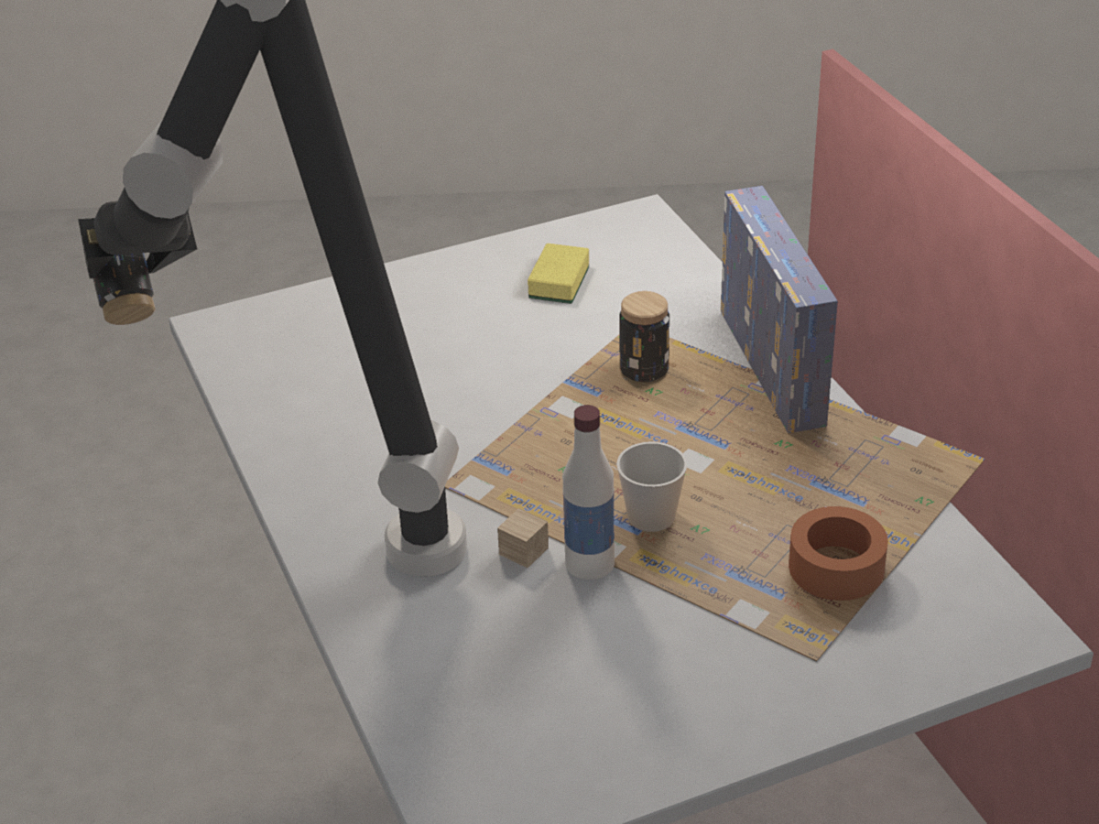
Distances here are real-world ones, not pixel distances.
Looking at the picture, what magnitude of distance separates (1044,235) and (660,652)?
0.830 metres

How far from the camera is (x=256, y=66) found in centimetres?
446.8

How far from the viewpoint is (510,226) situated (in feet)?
14.996

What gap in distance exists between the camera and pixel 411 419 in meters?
2.045

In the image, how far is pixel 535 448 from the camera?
2.348m

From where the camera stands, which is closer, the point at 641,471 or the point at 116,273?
the point at 116,273

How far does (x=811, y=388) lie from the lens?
2.319 metres

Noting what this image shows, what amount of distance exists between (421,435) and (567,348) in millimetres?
510

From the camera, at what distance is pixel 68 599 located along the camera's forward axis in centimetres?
352.3

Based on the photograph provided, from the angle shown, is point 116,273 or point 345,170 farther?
point 116,273

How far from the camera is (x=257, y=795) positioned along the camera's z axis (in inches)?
122.69

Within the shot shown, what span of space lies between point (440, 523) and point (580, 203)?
2.603 m

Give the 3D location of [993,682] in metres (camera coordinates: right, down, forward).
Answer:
(0.497, 0.303, 2.000)

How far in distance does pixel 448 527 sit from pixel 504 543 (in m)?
0.071

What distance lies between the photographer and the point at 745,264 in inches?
95.35

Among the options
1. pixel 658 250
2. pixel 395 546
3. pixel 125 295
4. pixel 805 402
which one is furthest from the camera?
pixel 658 250

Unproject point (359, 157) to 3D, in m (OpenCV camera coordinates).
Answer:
(-0.493, -0.662, 4.634)

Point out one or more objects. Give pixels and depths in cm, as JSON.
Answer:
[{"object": "block", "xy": [523, 537], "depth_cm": 214.8}]
